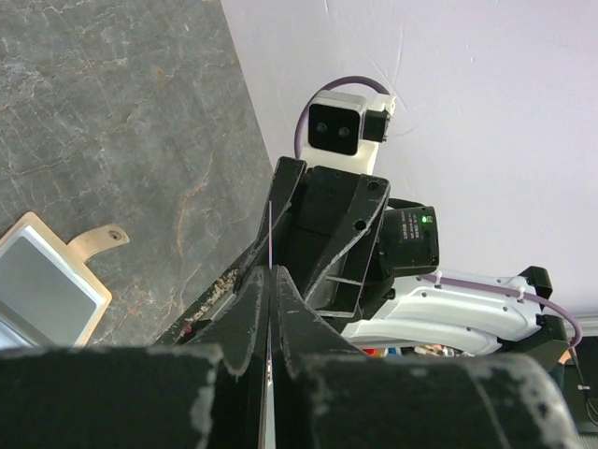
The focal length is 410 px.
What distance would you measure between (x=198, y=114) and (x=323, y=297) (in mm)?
379

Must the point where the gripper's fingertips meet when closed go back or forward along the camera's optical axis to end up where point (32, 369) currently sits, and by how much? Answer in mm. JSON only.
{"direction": "back", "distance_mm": 118}

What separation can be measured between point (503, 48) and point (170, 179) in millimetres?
533

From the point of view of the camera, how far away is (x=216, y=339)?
0.081 metres

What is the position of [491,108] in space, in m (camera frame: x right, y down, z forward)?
(0.306, -0.187, 0.664)

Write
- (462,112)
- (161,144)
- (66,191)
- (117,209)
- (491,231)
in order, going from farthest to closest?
1. (491,231)
2. (462,112)
3. (161,144)
4. (117,209)
5. (66,191)

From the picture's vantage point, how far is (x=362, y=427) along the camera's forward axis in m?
0.030

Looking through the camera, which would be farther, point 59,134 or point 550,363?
point 550,363

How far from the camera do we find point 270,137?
2.528ft

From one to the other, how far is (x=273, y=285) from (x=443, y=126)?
2.133 feet

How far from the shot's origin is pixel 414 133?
0.707m

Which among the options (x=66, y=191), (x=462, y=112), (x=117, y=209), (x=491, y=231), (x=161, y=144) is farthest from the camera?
(x=491, y=231)

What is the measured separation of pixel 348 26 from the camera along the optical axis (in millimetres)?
674

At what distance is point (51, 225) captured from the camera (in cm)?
31.3

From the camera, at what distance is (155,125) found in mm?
457

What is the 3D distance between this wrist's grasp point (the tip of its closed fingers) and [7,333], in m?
0.223

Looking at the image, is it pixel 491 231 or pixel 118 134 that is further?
pixel 491 231

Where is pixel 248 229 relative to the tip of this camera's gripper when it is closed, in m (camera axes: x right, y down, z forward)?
(-0.069, -0.011, 0.475)

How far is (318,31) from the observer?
687 mm

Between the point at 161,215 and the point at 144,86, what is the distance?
14.9 centimetres

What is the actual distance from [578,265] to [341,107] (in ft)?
2.104

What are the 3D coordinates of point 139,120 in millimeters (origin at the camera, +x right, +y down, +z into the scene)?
(-175, -114, 433)

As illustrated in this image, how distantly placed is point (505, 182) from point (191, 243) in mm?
533

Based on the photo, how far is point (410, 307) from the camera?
45.3cm

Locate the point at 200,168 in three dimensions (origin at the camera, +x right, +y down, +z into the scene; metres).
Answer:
(-0.131, -0.073, 0.529)

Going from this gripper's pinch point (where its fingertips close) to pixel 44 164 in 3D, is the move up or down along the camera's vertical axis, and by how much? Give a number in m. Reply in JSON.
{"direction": "up", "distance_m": 0.068}

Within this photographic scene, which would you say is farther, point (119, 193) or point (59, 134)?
point (119, 193)
